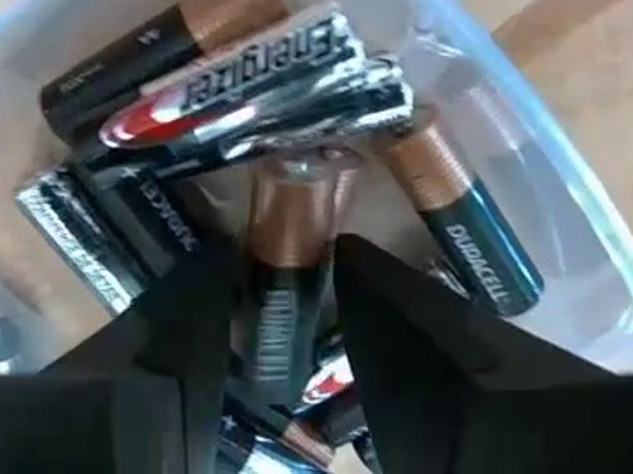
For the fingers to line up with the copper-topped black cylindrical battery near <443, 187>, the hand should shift 28 mm to the right.
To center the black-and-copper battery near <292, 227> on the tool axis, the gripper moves 0 mm to the right and 10 mm up.
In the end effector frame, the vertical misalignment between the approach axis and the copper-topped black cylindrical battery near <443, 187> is 16 mm up.
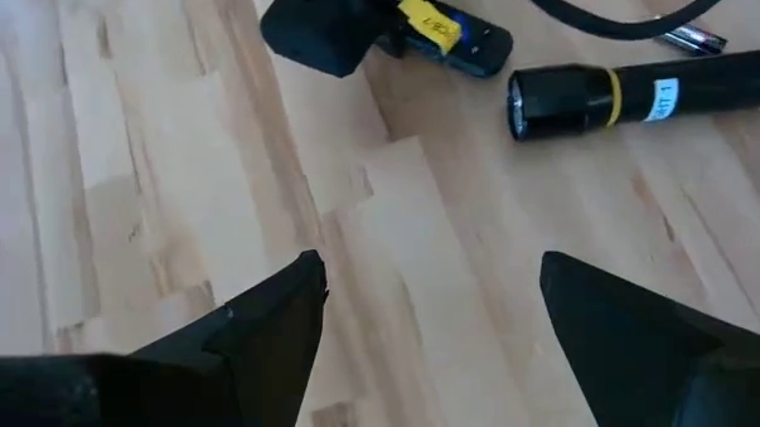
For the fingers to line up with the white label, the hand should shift 154 mm to the right.
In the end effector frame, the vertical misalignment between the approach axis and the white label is 25 mm up.
